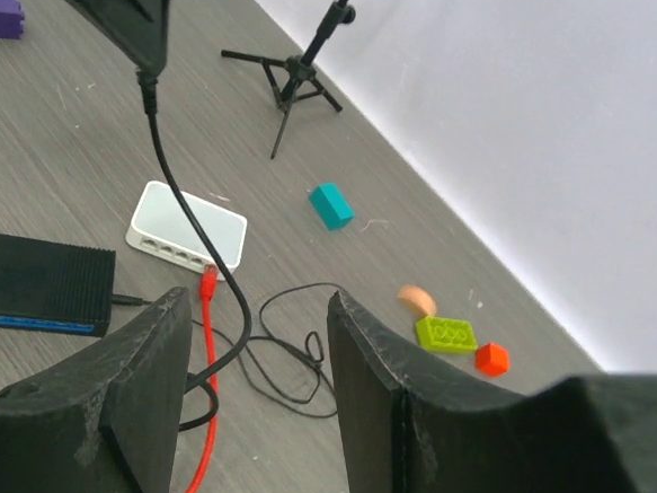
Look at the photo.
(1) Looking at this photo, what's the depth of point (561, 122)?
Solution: about 638 mm
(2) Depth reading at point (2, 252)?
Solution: about 331 mm
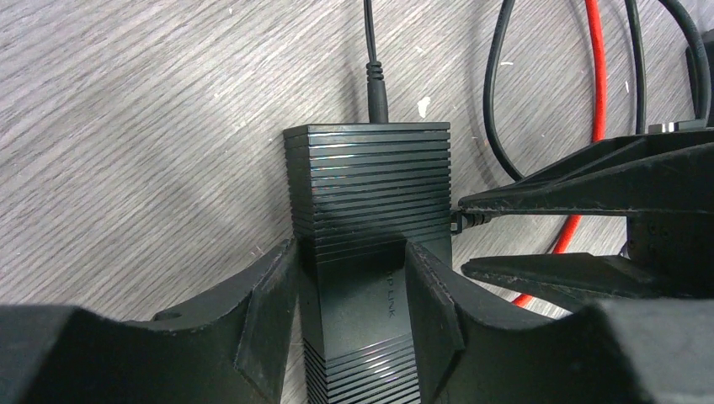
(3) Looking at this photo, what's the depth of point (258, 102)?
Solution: about 145 mm
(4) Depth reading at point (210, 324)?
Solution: about 61 mm
